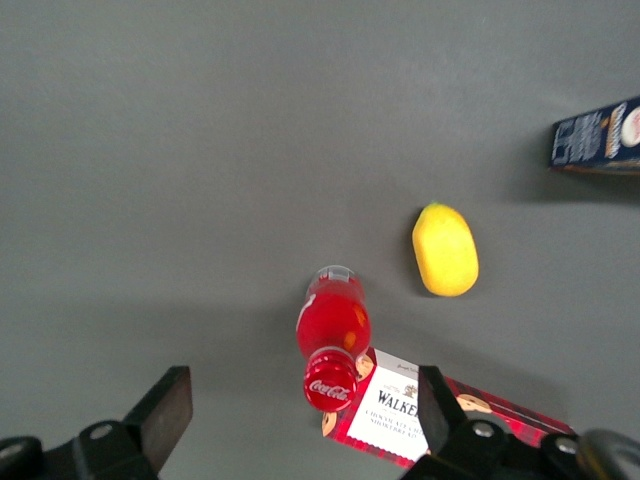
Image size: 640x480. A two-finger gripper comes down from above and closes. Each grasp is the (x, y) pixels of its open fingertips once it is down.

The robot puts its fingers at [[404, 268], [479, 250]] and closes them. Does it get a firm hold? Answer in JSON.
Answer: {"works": true}

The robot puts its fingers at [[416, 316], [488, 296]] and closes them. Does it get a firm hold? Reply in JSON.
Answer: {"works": false, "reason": "misses"}

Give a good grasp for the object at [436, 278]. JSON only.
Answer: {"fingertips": [[402, 257], [476, 238]]}

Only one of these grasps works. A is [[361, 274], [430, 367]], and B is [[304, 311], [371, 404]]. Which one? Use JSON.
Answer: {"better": "B", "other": "misses"}

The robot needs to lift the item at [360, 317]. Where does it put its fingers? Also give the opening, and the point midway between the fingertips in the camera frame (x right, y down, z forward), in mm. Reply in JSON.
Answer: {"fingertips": [[287, 348], [371, 345]], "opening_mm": 53, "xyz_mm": [3, 67, 241]}

